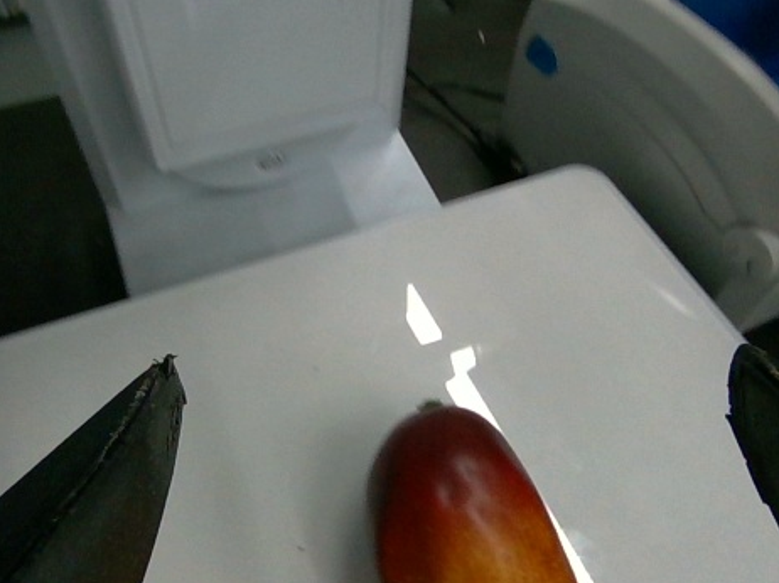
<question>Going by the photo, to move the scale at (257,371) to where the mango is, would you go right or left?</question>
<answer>right</answer>
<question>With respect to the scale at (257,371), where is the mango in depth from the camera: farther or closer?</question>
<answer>closer</answer>
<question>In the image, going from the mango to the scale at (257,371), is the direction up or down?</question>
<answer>up</answer>
